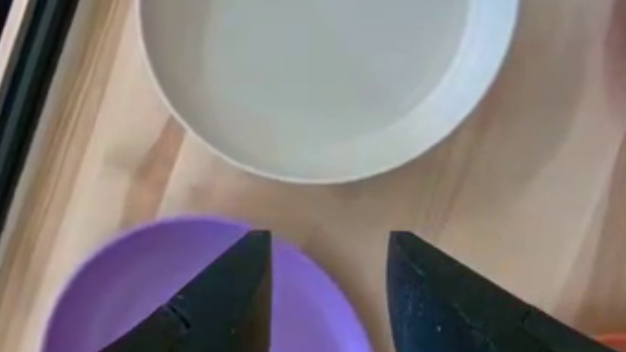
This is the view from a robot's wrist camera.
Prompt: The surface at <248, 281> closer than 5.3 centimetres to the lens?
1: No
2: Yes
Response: 1: No

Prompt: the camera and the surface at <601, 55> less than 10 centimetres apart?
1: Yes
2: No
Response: 2: No

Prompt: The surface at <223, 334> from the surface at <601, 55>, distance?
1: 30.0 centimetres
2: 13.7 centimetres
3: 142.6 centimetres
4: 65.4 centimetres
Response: 1: 30.0 centimetres

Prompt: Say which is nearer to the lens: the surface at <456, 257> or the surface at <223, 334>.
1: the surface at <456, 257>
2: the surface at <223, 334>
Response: 2: the surface at <223, 334>

